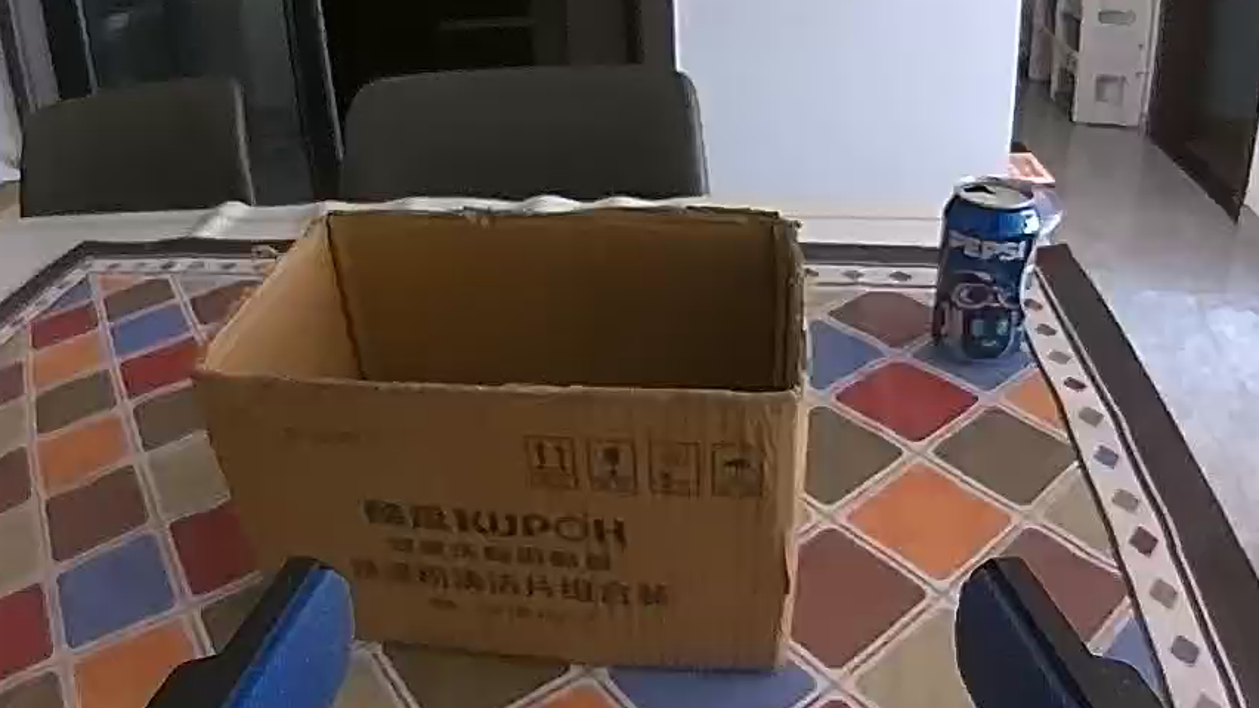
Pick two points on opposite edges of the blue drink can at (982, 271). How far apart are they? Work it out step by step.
Physical span: about 11.8 cm
Edges: (956, 353), (1013, 177)
Apparent span = sqrt((1013 - 956)^2 + (353 - 177)^2) = 185 px
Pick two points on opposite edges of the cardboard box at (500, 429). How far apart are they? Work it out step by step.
Physical span: about 20.1 cm
Edges: (496, 651), (504, 212)
Apparent span = sqrt((504 - 496)^2 + (651 - 212)^2) = 439 px
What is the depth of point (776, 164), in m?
1.589
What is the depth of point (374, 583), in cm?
35.8
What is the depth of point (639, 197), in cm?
86.6
